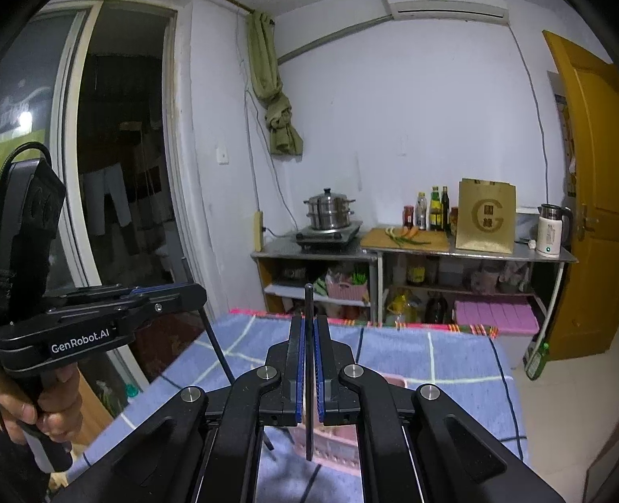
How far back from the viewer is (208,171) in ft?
3.74

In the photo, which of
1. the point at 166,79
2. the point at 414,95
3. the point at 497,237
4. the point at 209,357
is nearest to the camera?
the point at 209,357

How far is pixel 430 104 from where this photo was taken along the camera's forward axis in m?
1.16

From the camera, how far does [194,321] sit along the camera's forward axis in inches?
75.91

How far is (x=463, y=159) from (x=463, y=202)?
0.50 meters

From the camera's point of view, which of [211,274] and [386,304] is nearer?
[211,274]

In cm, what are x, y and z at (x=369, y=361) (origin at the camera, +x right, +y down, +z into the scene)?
(13.0, 23.5, 48.0)

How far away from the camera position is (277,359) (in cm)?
8.9

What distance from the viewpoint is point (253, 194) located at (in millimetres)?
1429

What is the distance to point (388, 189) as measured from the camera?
1460 millimetres

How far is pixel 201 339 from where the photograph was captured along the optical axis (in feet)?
2.04

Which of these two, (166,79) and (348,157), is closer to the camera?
(166,79)

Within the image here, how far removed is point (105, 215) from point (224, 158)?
1871 mm

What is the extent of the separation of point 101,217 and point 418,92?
2977mm

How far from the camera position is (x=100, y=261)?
2.38m

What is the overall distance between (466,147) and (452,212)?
42.0 centimetres

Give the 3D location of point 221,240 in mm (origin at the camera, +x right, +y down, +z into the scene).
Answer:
(-465, -60, 1246)

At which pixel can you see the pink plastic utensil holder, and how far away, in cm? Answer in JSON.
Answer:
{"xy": [331, 444], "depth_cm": 23.5}
